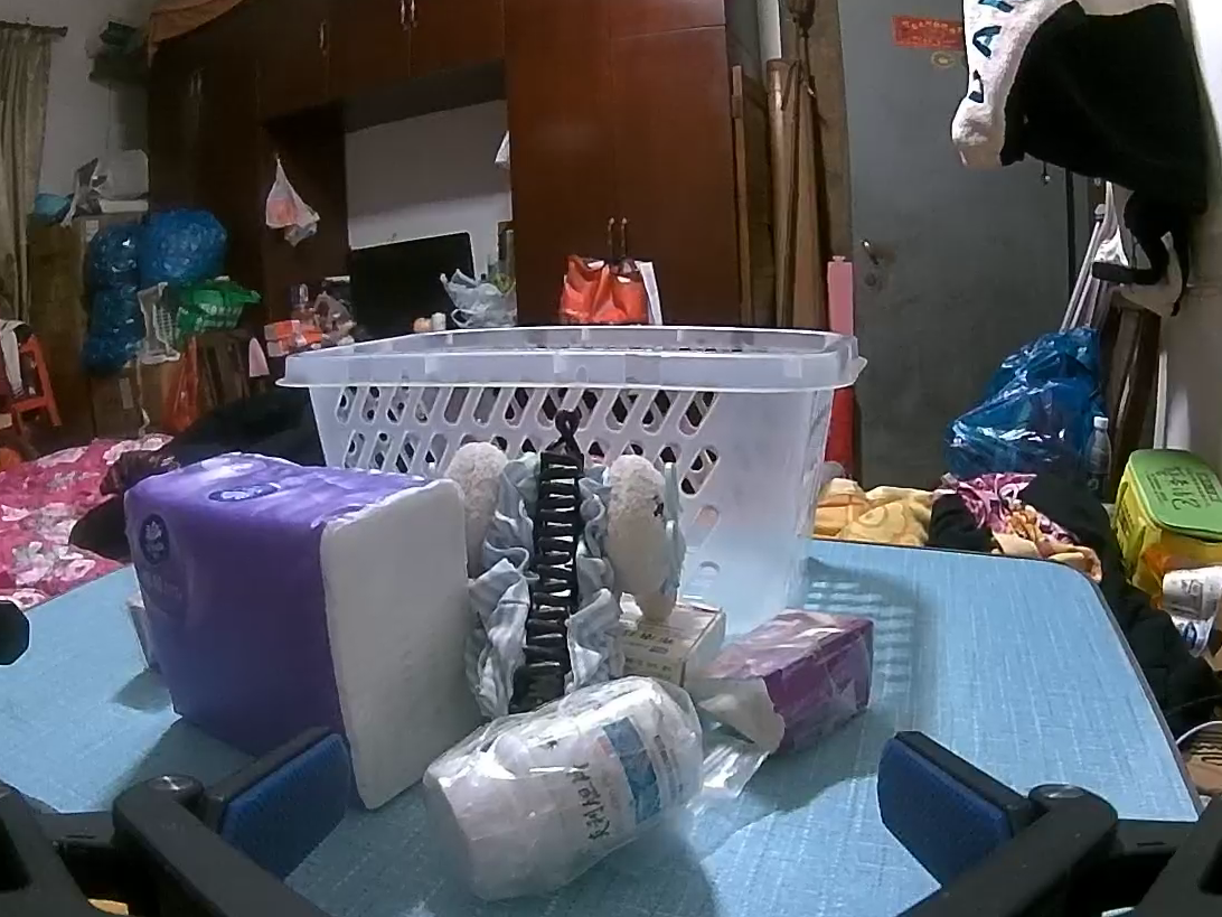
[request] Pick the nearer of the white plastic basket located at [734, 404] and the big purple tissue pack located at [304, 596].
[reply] the big purple tissue pack
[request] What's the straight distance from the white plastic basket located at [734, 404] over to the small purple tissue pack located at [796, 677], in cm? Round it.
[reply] roughly 11 centimeters
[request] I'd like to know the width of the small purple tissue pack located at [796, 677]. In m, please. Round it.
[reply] roughly 0.05 meters
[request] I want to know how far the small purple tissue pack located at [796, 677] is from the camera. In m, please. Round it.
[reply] roughly 0.27 meters
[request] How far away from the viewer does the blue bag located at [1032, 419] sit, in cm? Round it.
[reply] roughly 145 centimeters
